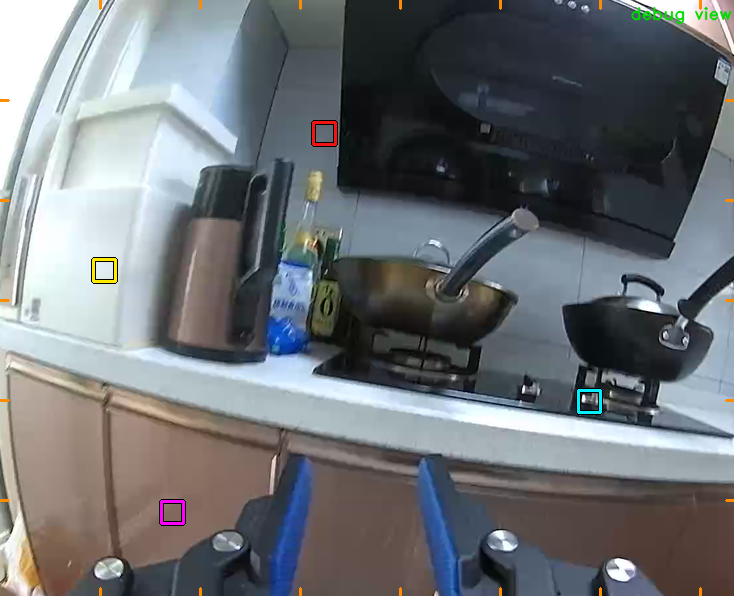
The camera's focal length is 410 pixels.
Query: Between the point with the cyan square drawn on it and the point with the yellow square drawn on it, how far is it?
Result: about 30.3 in
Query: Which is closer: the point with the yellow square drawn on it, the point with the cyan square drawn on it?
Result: the point with the yellow square drawn on it
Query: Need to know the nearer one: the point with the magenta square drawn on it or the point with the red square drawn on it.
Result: the point with the magenta square drawn on it
